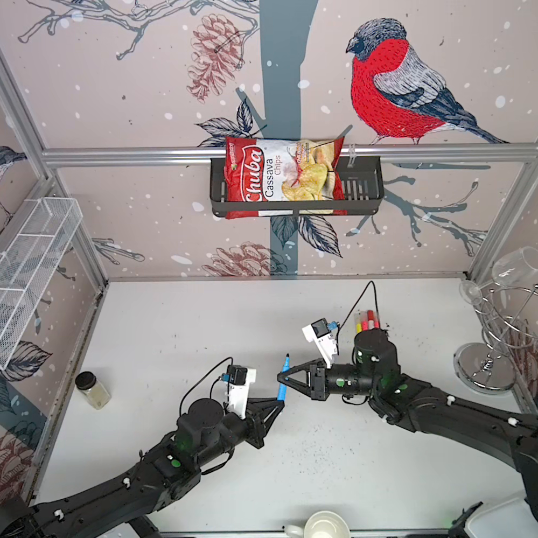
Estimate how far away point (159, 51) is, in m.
0.810
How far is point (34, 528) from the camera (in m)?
0.450
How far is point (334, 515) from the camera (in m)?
0.709
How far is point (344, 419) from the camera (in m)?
0.935
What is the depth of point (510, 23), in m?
0.776
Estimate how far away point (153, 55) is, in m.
0.817
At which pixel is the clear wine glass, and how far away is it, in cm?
(529, 259), 82.4 cm
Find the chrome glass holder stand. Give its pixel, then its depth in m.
(521, 318), 1.034 m
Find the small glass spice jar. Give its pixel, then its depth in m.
(89, 385), 0.886 m
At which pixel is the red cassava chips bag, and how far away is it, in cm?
(263, 177), 89.9 cm
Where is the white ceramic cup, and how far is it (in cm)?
(326, 533), 76.6 cm
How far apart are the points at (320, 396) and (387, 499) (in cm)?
31.6
